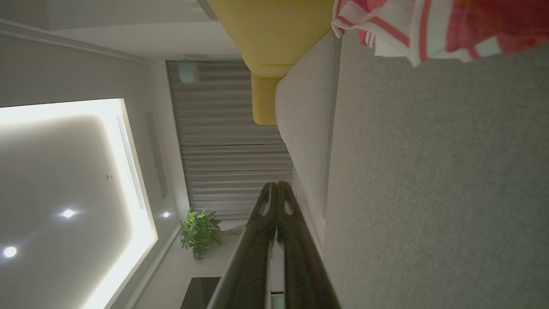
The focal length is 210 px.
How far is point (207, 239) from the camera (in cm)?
335.9
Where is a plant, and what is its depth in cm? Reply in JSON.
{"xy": [199, 231], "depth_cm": 327.0}
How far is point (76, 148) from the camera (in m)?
2.157
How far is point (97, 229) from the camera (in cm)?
242.6
